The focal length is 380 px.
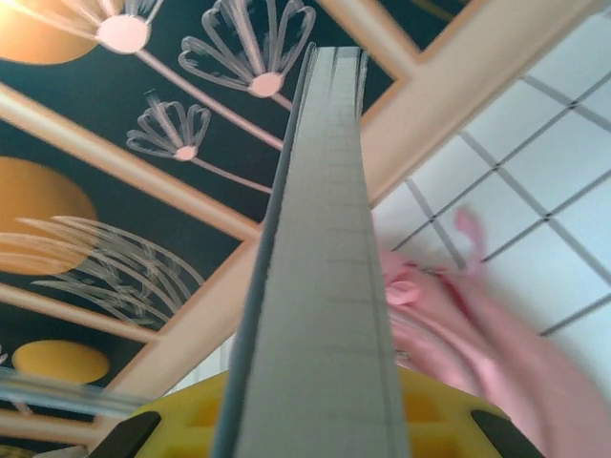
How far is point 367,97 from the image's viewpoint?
0.521 meters

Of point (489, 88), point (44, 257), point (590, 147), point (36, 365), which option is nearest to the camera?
point (590, 147)

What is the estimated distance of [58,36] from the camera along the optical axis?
42.0 centimetres

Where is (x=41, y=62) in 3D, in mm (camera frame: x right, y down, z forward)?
(-306, -198, 434)

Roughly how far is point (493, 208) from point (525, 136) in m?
0.099

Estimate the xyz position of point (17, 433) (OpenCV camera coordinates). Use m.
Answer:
(-0.582, 0.406, 0.758)

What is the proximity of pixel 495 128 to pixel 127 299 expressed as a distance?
2.212 feet

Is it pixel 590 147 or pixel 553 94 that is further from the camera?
pixel 553 94

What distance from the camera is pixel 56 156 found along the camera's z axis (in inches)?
20.06

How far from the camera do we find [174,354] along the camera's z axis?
829 mm

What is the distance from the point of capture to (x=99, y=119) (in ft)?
1.595

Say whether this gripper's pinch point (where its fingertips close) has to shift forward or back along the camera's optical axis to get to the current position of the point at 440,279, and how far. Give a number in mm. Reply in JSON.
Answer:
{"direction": "forward", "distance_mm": 307}

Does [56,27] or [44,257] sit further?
[44,257]

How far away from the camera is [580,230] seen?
0.360 m

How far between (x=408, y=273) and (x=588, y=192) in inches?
7.60

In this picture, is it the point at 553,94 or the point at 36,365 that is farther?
the point at 36,365

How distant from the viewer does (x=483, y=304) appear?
370mm

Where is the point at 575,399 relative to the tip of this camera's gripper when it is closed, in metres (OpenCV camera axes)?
(0.215, 0.099, 0.208)

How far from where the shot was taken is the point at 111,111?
0.482 m

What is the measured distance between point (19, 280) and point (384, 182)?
636 millimetres

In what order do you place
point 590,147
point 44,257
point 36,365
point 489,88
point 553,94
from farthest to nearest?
point 36,365
point 44,257
point 489,88
point 553,94
point 590,147

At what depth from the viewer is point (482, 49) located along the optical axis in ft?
1.639

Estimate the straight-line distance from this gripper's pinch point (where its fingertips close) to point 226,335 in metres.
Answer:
0.735

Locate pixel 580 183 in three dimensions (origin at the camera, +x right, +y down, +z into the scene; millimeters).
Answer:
(280, -50, 379)

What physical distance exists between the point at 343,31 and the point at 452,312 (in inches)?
13.92

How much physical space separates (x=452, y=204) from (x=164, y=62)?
0.402m

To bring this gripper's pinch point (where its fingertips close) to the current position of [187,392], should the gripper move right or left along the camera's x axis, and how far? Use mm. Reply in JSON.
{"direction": "left", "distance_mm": 24}
